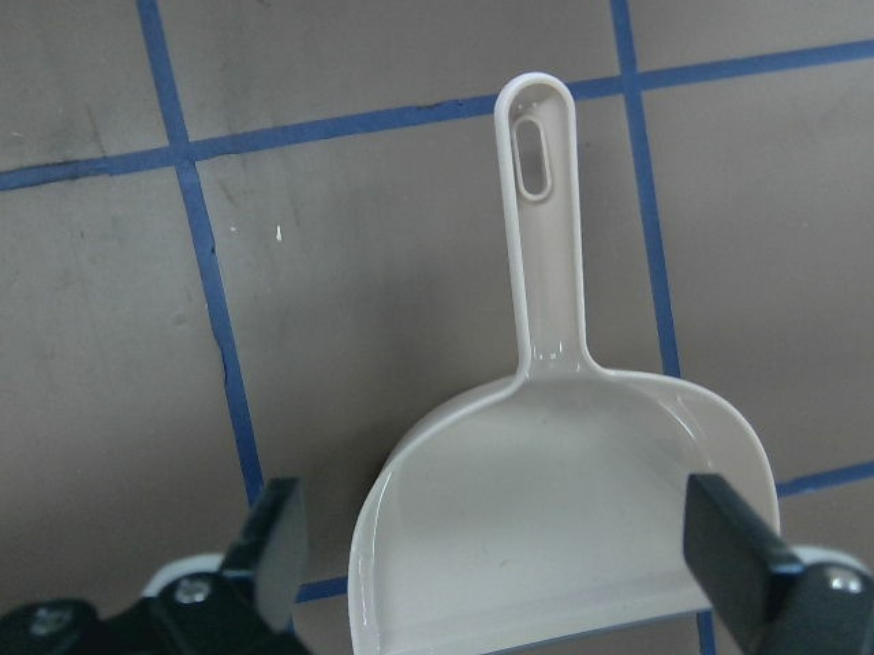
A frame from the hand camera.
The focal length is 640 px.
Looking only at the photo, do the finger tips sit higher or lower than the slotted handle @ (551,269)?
lower

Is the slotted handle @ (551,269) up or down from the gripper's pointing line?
up

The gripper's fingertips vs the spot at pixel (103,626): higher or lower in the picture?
higher

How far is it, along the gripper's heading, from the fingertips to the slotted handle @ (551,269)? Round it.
14 cm

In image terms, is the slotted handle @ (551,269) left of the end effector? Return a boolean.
false

